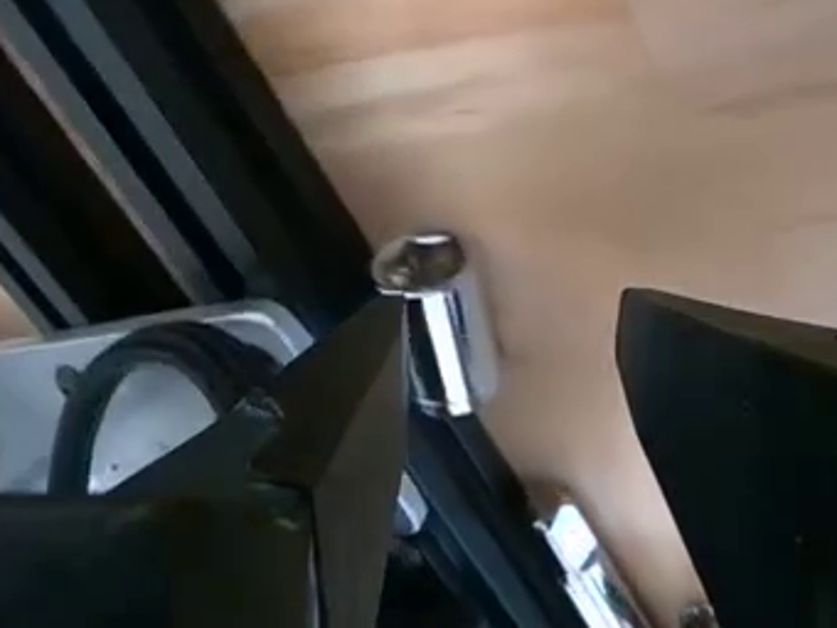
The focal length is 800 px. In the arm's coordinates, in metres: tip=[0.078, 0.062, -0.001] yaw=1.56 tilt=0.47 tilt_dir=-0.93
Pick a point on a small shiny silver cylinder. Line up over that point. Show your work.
Small shiny silver cylinder: at (439, 326)
Going straight down, the gripper lands at: (551, 269)
Gap right in the image ~ -0.013 m
Gap up in the image ~ -0.004 m
Image right, in the arm's axes = (cos(yaw), sin(yaw)) = (cos(1.56), sin(1.56)) = (0.011, 1.000)
Image up, in the arm's axes = (-sin(yaw), cos(yaw)) = (-1.000, 0.011)
Move = gap right * image right + gap up * image up = -0.013 * (0.011, 1.000) + (-0.004) * (-1.000, 0.011) = (0.004, -0.013) m
Goal = tip + move = (0.078, 0.062) + (0.004, -0.013) = (0.082, 0.049) m
Distance to move = sqrt(0.004**2 + (-0.013)**2) = 0.014 m
Lined up before moving (within 0.02 m)? 0.014 < 0.02, so yes
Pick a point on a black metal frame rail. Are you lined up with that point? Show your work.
Black metal frame rail: at (146, 116)
Going straight down, the gripper lands at: (551, 269)
Gap right in the image ~ -0.055 m
Gap up in the image ~ 0.024 m
Image right, in the arm's axes = (cos(yaw), sin(yaw)) = (cos(1.56), sin(1.56)) = (0.011, 1.000)
Image up, in the arm's axes = (-sin(yaw), cos(yaw)) = (-1.000, 0.011)
Move = gap right * image right + gap up * image up = -0.055 * (0.011, 1.000) + 0.024 * (-1.000, 0.011) = (-0.025, -0.055) m
Goal = tip + move = (0.078, 0.062) + (-0.025, -0.055) = (0.053, 0.007) m
Distance to move = sqrt((-0.025)**2 + (-0.055)**2) = 0.060 m
Lined up (within 0.02 m)? 0.060 >= 0.02, so no
